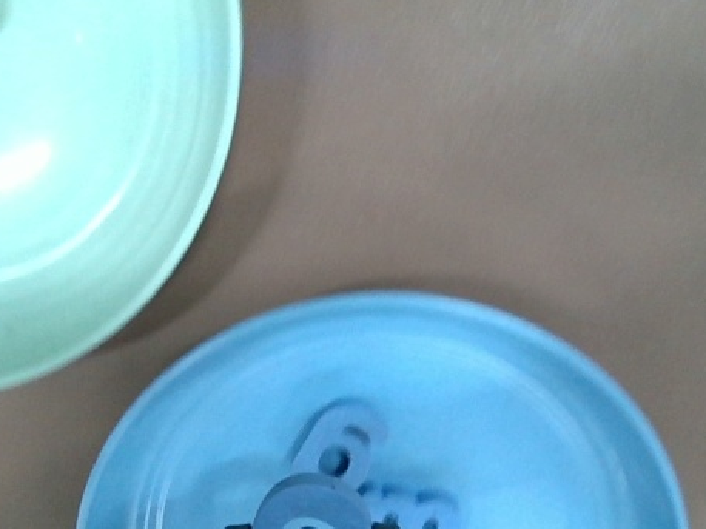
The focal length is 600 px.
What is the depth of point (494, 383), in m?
0.19
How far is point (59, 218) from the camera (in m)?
0.19
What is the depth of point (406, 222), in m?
0.19
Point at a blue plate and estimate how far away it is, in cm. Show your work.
Pixel: (551, 469)
Edges: (106, 444), (682, 501)
Size in pixels = sqrt((682 - 106)^2 + (501 - 444)^2) = 579 px
True size ≈ 17.7 cm
Depth = focal length * true size / size in pixels = 600 * 17.7 / 579 = 18.3 cm
